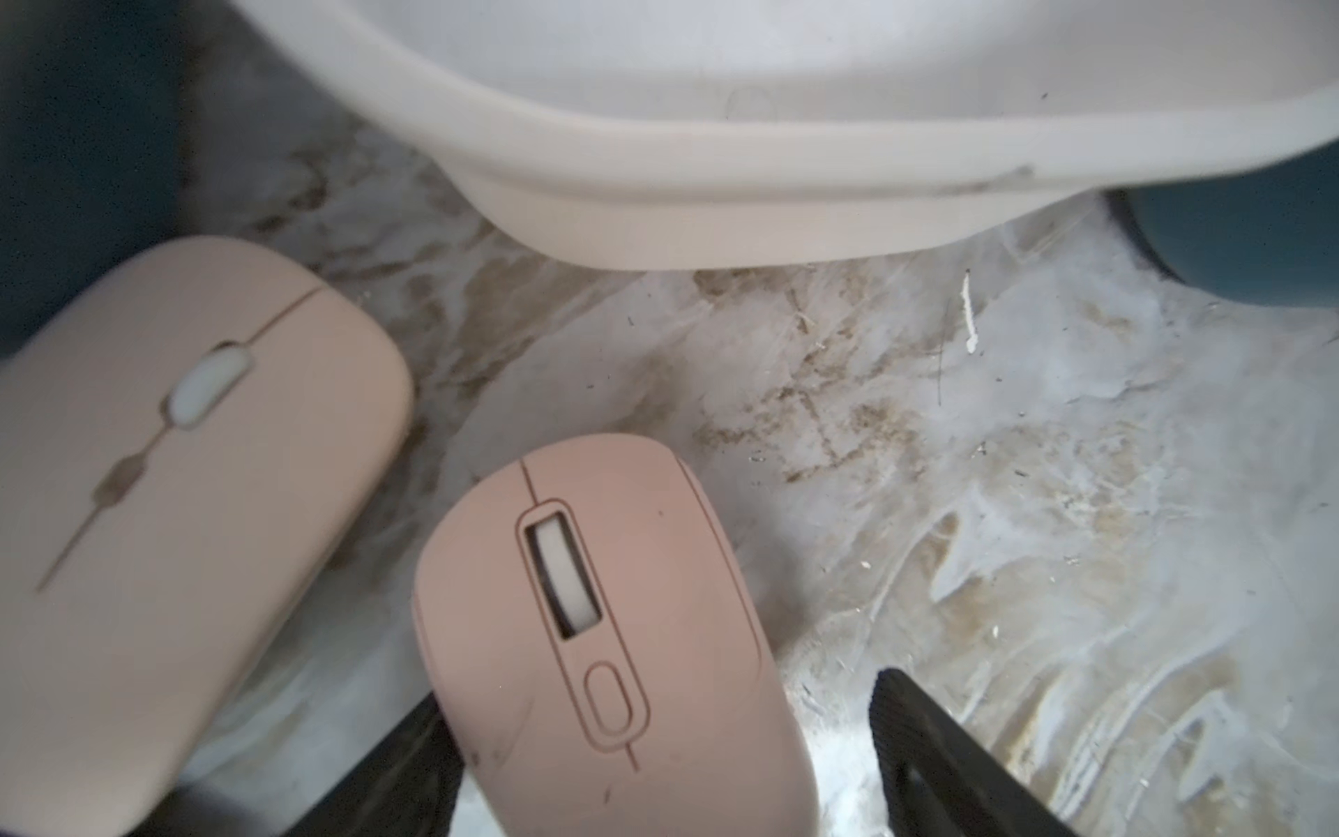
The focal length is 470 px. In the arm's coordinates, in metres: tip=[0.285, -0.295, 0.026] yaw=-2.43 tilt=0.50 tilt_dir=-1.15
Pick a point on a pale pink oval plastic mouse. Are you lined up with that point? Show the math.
Pale pink oval plastic mouse: pixel (625, 727)
Where the gripper would land: (661, 701)
Gap right in the image ≈ -0.009 m
Gap up in the image ≈ 0.009 m, after correcting for the viewing angle (in raw pixels, the point is below the landing spot)
Image right, in the arm's axes = (cos(yaw), sin(yaw)) = (cos(-2.43), sin(-2.43)) = (-0.757, -0.653)
Image up, in the arm's axes = (-sin(yaw), cos(yaw)) = (0.653, -0.757)
Move = gap right × image right + gap up × image up = -0.009 × (-0.757, -0.653) + 0.009 × (0.653, -0.757) = (0.013, -0.001) m
New position = tip + move = (0.285, -0.295) + (0.013, -0.001) = (0.298, -0.296) m
Length of the move = √(0.013² + (-0.001)²) = 0.013 m
Lined up (within 0.02 m)? 0.013 < 0.02, so yes
